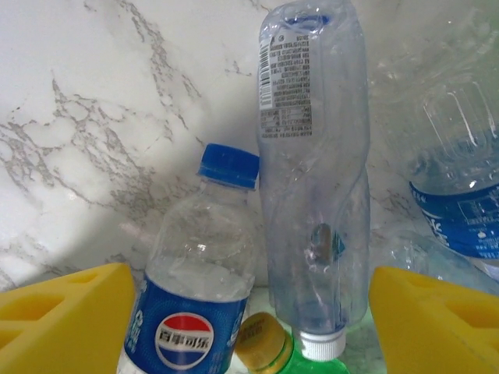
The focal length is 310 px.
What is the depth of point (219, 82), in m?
0.17
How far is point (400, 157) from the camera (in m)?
0.20
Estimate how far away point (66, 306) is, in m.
0.07
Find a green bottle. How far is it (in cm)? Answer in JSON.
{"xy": [263, 348], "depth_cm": 16.6}
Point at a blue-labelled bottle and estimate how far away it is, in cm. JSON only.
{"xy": [198, 280], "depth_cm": 14.0}
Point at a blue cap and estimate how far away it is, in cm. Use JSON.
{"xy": [229, 165], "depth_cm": 15.0}
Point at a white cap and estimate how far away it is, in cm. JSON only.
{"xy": [326, 347], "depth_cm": 16.8}
